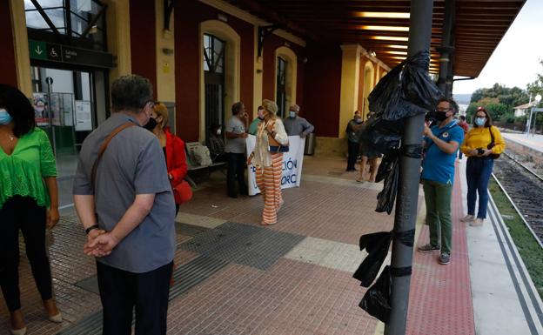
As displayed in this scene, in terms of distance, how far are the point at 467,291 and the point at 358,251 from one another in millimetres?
1302

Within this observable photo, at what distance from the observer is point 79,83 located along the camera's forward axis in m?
6.95

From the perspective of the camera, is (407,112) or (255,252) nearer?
(407,112)

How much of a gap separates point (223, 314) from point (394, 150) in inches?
85.0

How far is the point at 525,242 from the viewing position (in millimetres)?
6195

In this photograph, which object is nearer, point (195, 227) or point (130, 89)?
point (130, 89)

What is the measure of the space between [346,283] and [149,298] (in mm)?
2375

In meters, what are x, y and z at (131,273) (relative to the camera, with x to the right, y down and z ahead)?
(-0.74, 0.56, 1.99)

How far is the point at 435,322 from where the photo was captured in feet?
10.4

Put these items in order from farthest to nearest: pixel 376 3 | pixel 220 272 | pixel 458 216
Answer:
pixel 376 3 > pixel 458 216 > pixel 220 272

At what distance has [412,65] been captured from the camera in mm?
1704

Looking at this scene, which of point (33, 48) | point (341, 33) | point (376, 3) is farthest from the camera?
point (341, 33)

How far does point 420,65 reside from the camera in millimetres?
1688

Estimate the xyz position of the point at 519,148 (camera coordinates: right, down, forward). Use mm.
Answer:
(16255, -1253, 24672)

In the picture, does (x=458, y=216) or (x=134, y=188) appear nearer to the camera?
(x=134, y=188)

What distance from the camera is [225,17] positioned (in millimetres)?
9086

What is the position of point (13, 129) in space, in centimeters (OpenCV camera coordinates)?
(-189, -28, 277)

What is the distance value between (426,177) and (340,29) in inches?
307

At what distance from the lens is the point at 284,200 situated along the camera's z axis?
7.19 meters

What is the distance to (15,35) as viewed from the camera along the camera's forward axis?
501 cm

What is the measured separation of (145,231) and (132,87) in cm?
76

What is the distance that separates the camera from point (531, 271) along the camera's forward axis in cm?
491

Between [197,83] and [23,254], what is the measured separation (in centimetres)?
510
